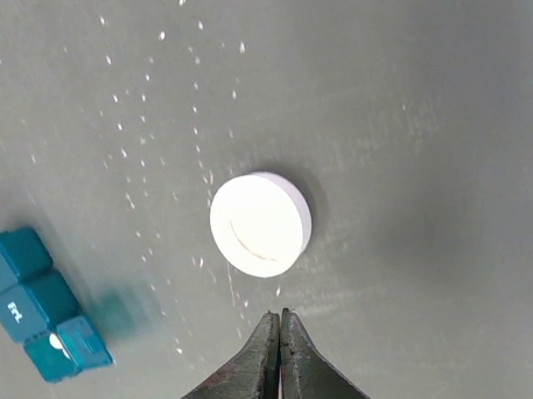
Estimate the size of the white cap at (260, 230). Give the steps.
Physical size ≈ 4.2 cm
Opposite edges: (260, 173), (260, 277)
Apparent size = 277 - 173 = 104 px
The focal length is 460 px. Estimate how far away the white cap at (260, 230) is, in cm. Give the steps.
Depth = focal length · physical size / apparent size = 460 · 4.2 / 104 = 18.6 cm
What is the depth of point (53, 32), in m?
0.199
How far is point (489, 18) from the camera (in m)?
0.130
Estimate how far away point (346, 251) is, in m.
0.176
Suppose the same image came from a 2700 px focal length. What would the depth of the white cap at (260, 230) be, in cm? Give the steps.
Depth = focal length · physical size / apparent size = 2700 · 4.2 / 104 = 109.0 cm
